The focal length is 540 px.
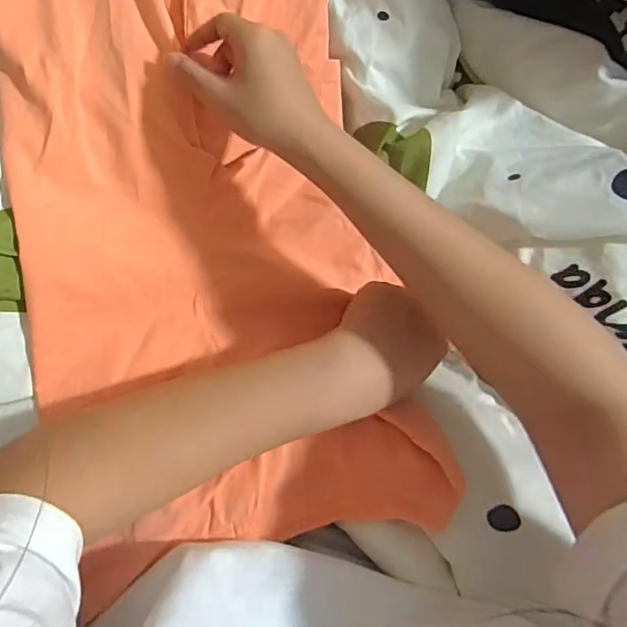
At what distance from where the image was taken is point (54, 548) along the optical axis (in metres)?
0.27

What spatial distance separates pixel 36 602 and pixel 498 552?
260mm

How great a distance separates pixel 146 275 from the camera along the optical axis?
37.9 centimetres

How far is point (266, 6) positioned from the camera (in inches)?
15.49

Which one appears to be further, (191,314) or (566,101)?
(566,101)

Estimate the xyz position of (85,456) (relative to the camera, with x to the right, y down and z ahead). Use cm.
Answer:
(-12.7, 7.5, 29.9)

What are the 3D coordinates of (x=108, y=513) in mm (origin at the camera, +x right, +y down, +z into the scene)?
(-112, 102, 301)

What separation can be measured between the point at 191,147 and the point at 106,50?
0.09 metres

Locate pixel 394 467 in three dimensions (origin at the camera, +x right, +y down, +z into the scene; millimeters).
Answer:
(46, 92, 390)

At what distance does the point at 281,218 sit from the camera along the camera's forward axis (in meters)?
0.43

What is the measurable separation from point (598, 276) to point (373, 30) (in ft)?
0.83

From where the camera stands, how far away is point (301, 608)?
0.34m

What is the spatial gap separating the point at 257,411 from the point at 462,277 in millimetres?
140

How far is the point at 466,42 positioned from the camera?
47.8 cm

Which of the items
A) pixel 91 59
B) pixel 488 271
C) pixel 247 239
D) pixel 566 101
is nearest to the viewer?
pixel 488 271

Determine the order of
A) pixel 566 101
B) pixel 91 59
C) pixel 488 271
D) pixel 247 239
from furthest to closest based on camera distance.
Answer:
pixel 566 101, pixel 247 239, pixel 91 59, pixel 488 271

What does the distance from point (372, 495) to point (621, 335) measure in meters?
0.20

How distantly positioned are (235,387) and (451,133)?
0.863 feet

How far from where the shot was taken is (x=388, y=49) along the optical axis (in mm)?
429

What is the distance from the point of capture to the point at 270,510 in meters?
0.38

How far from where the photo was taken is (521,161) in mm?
451

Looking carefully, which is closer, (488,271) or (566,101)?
(488,271)

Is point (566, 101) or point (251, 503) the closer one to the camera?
point (251, 503)
